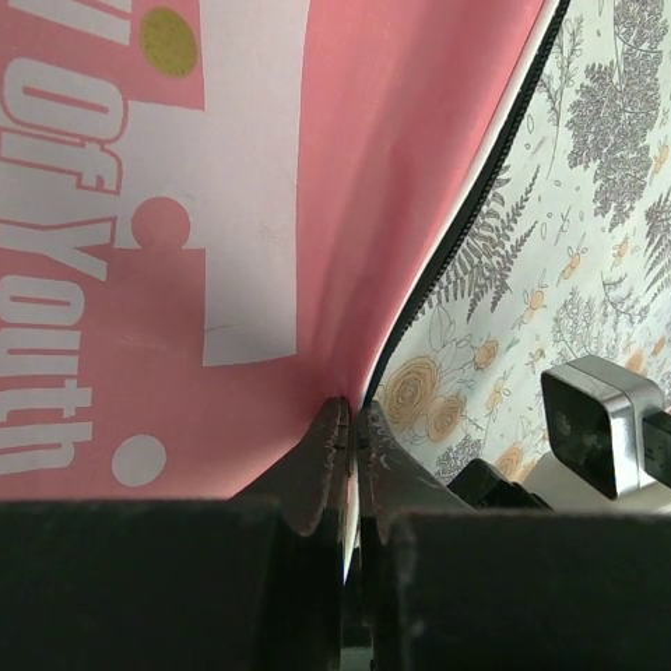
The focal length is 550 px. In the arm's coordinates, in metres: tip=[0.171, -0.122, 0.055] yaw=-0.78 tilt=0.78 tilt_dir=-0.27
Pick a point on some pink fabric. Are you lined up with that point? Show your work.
Pink fabric: pixel (407, 76)
Going straight down, the gripper lands at: (288, 365)
Gap right in the image ≈ 0.039 m
Gap up in the image ≈ 0.081 m
Image right, in the arm's axes = (cos(yaw), sin(yaw)) = (cos(-0.78), sin(-0.78)) = (0.711, -0.703)
Image up, in the arm's axes = (-sin(yaw), cos(yaw)) = (0.703, 0.711)
Move = gap right × image right + gap up × image up = 0.039 × (0.711, -0.703) + 0.081 × (0.703, 0.711) = (0.085, 0.030) m
Goal = tip + move = (0.171, -0.122) + (0.085, 0.030) = (0.256, -0.092) m
Length of the move = √(0.085² + 0.030²) = 0.090 m
Lined up (within 0.02 m)? 0.090 ≥ 0.02, so no
